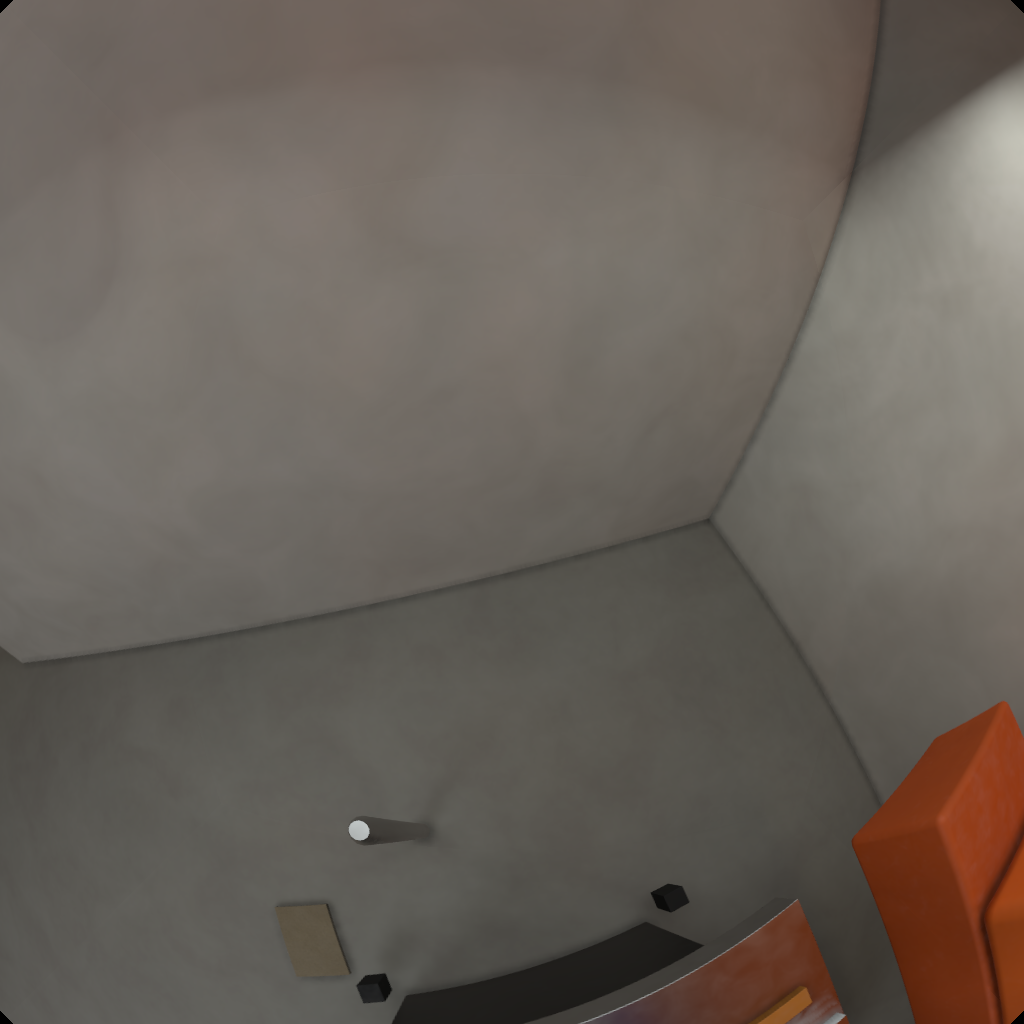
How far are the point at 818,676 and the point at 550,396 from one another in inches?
68.67

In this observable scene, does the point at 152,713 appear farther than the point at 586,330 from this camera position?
Yes

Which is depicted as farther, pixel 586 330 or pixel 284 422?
pixel 586 330

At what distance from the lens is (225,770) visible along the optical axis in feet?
3.843

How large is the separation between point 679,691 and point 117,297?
2.198 metres

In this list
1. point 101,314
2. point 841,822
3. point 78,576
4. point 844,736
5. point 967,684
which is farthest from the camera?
point 844,736

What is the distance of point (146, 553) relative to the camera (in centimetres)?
110.8

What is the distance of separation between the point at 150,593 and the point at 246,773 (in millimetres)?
779

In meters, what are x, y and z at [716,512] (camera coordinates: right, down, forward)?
(1.101, 0.003, 2.142)

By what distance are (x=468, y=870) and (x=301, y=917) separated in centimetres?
61.9

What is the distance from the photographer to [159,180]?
46.5 centimetres

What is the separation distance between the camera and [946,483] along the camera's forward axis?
0.897 meters

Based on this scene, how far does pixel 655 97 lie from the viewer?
64.1 cm

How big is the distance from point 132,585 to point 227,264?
126.5cm

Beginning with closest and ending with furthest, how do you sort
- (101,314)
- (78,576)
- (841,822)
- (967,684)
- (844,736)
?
1. (101,314)
2. (967,684)
3. (78,576)
4. (841,822)
5. (844,736)

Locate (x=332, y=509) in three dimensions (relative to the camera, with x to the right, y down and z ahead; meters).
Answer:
(-0.573, -0.008, 1.294)

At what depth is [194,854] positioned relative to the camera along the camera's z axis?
910 mm

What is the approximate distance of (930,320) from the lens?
81.1 centimetres

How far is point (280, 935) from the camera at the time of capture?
0.790 metres

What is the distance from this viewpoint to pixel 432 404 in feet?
3.760

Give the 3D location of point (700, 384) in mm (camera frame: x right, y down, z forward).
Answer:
(688, -465, 1424)

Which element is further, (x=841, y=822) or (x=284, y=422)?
(x=841, y=822)

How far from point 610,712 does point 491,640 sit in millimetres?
553
